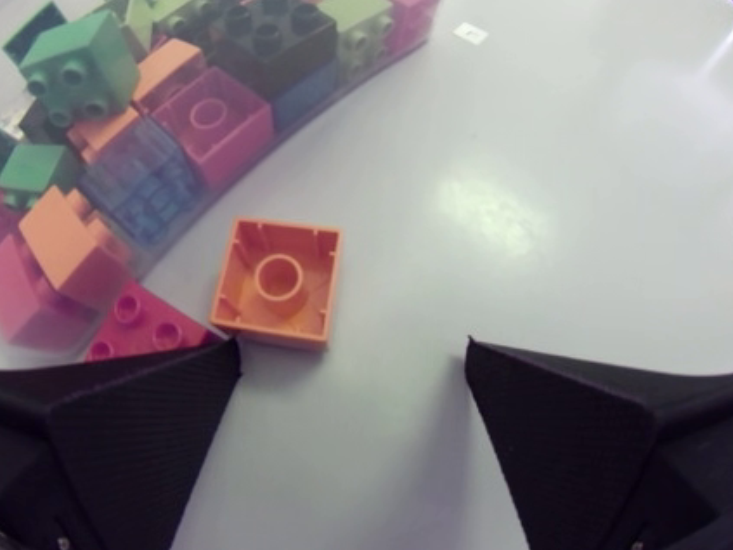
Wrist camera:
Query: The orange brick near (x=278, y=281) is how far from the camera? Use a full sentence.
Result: Measured from the camera, the orange brick near (x=278, y=281) is 11.6cm away.
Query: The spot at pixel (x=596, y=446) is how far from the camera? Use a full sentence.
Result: Measured from the camera, the spot at pixel (x=596, y=446) is 5.1cm away.
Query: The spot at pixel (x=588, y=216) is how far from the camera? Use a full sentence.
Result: Measured from the camera, the spot at pixel (x=588, y=216) is 14.0cm away.
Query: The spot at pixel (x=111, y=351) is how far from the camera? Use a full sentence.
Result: Measured from the camera, the spot at pixel (x=111, y=351) is 9.3cm away.
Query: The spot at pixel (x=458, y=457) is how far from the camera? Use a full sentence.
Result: Measured from the camera, the spot at pixel (x=458, y=457) is 11.0cm away.
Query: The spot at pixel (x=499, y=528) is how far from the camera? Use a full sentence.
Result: Measured from the camera, the spot at pixel (x=499, y=528) is 10.1cm away.
